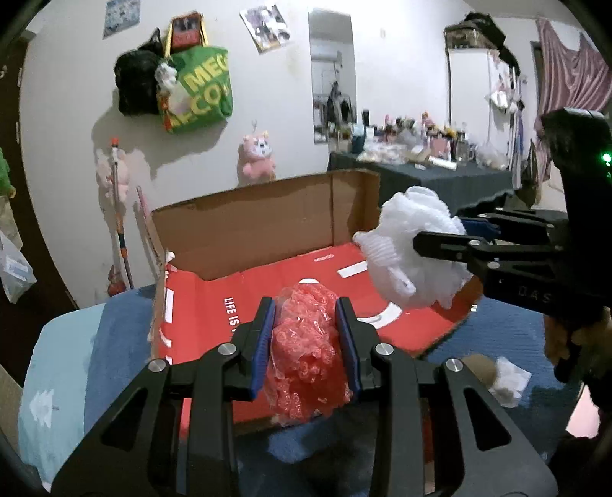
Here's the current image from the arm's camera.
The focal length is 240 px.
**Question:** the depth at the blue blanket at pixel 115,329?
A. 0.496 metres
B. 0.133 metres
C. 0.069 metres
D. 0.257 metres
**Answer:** D.

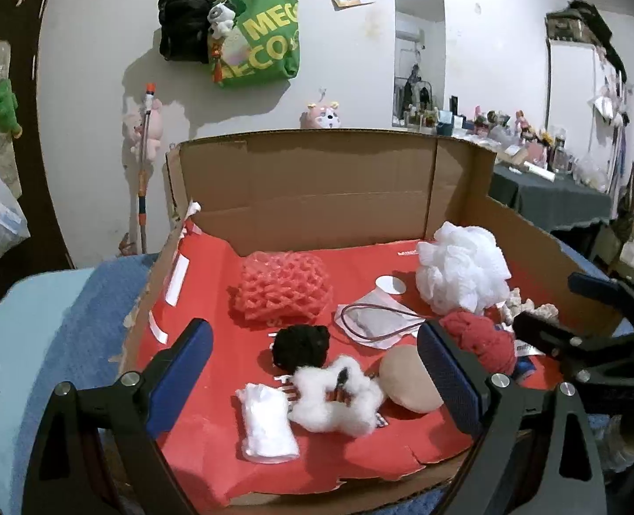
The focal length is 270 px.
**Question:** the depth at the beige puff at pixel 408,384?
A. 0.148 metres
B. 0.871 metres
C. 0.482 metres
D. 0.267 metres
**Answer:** A.

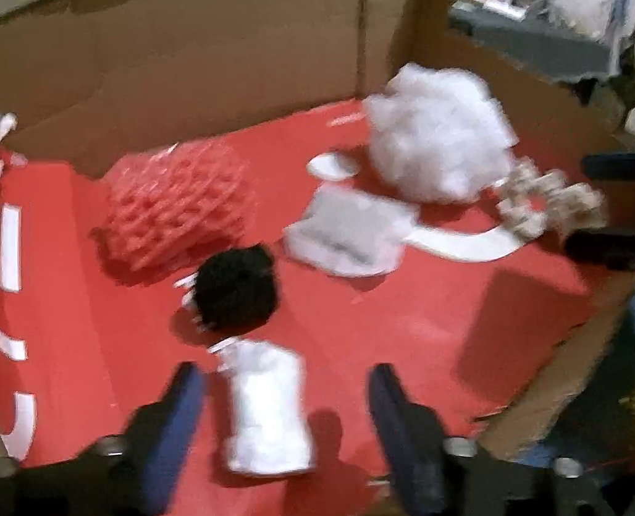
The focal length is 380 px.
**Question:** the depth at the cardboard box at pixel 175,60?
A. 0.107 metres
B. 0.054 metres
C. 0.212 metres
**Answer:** C.

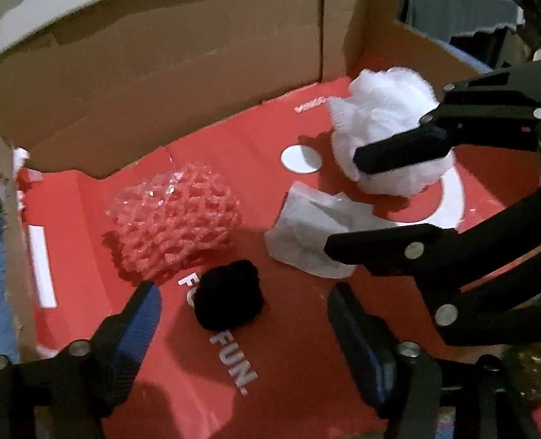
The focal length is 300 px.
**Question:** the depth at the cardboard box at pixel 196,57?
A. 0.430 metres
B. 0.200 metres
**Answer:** B.

